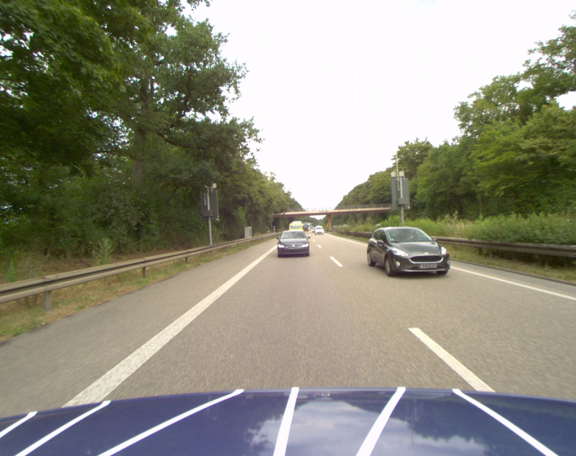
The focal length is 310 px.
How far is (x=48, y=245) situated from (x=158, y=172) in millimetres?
7047

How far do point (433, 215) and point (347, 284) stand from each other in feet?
184

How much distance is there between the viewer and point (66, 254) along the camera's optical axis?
465 inches

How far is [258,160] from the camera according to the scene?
40.9 metres

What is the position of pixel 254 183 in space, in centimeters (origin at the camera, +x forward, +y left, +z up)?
(3661, 382, 520)

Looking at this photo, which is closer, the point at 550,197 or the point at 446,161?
the point at 550,197

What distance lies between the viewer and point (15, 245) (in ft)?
40.8

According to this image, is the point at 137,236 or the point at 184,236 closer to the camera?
the point at 137,236

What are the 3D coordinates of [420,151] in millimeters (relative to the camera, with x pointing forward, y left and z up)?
(74952, -31944, 18321)

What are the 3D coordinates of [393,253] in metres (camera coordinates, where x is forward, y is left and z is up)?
(10.38, -3.52, -0.85)

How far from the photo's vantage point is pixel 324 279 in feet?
32.1

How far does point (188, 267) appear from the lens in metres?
14.1

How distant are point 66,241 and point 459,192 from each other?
4942 centimetres

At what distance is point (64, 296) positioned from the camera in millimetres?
7907

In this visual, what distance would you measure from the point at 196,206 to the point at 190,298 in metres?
19.5

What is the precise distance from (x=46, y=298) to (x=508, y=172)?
3967cm

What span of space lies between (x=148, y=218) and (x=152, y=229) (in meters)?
0.67

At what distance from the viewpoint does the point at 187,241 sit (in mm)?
23515

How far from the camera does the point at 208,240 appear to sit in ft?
93.7

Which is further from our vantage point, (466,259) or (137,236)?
(137,236)

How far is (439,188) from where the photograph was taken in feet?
162

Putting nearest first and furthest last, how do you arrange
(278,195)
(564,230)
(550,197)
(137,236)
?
1. (564,230)
2. (137,236)
3. (550,197)
4. (278,195)

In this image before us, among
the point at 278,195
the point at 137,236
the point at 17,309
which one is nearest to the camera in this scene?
the point at 17,309
